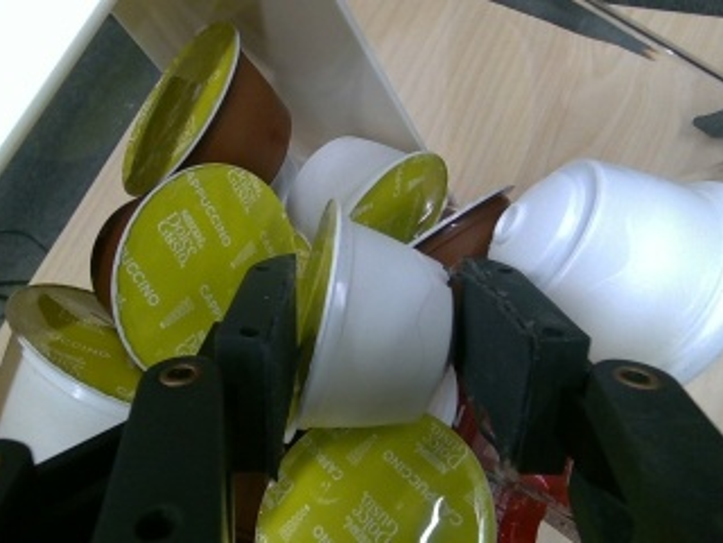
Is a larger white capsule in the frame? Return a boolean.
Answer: true
